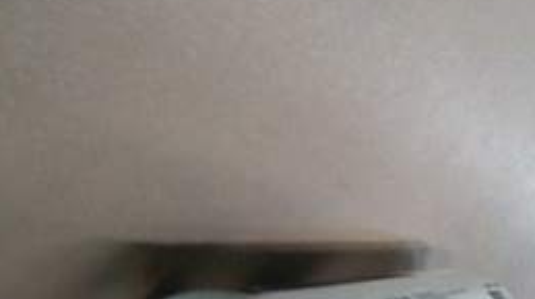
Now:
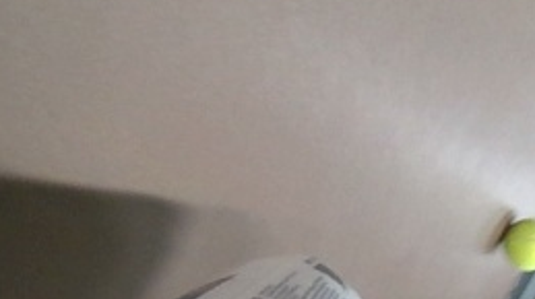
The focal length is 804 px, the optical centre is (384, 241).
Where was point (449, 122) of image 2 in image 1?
out of view
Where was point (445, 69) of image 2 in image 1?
out of view
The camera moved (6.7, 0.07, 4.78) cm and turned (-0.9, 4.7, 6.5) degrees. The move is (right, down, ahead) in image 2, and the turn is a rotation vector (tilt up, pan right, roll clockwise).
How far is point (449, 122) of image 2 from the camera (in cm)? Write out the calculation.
In image 1: out of view, so can't triangulate
Depth by eye ≈ 56.3 cm
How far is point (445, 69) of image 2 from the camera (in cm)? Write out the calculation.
In image 1: out of view, so can't triangulate
Depth by eye ≈ 49.8 cm
